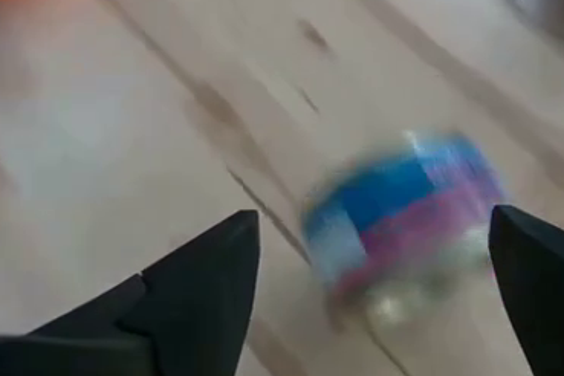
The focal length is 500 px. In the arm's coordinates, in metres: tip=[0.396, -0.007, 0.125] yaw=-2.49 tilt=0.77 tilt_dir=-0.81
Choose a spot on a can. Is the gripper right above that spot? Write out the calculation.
Can: at (402, 223)
Spot straight below the gripper: (389, 272)
Error right in the picture ~ 0.005 m
Error up in the picture ~ 0.015 m
Picture right, in the arm's axes = (cos(yaw), sin(yaw)) = (cos(-2.49), sin(-2.49)) = (-0.795, -0.606)
Picture up, in the arm's axes = (-sin(yaw), cos(yaw)) = (0.606, -0.795)
Move = error right * picture right + error up * picture up = 0.005 * (-0.795, -0.606) + 0.015 * (0.606, -0.795) = (0.005, -0.015) m
New position = tip + move = (0.396, -0.007) + (0.005, -0.015) = (0.401, -0.022) m
Length of the move = sqrt(0.005**2 + (-0.015)**2) = 0.016 m
Lined up (within 0.02 m)? 0.016 < 0.02, so yes
